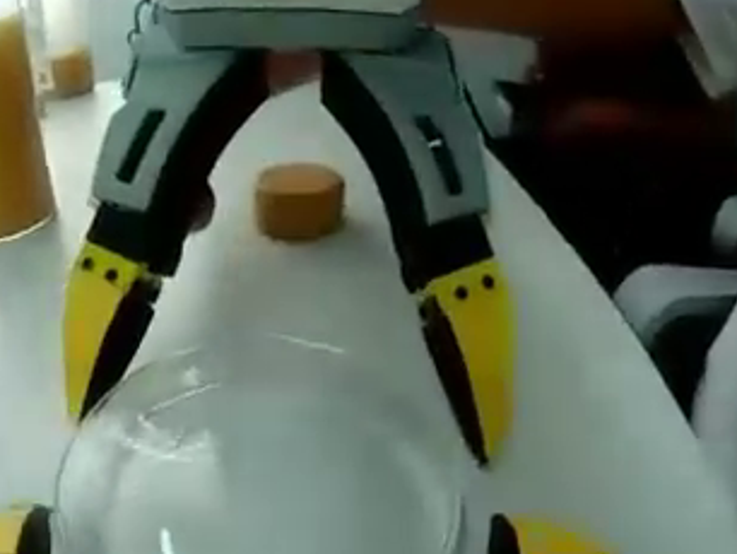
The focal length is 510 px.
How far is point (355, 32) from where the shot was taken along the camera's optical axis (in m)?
0.134

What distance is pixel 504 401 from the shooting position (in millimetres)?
140

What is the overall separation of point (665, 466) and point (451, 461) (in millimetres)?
82

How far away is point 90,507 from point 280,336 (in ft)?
0.315

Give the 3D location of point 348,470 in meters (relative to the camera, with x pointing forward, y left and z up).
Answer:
(0.142, 0.004, -0.056)

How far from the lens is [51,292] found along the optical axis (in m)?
0.201

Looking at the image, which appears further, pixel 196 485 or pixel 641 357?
pixel 641 357

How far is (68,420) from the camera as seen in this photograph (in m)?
0.142

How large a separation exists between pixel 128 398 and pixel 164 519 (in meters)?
0.050

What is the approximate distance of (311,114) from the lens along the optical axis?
0.475m

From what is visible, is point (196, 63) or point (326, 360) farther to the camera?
point (326, 360)

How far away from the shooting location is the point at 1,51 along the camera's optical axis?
0.652ft

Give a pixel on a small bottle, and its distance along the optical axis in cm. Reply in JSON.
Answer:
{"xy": [54, 32], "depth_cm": 51.1}

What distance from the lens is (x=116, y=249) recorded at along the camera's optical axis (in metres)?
0.135

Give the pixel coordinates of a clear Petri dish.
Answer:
(258, 509)

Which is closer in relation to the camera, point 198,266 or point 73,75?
point 198,266

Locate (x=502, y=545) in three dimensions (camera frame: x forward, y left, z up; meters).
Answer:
(0.100, -0.033, -0.058)

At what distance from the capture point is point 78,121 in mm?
461

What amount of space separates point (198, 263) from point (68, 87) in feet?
1.681
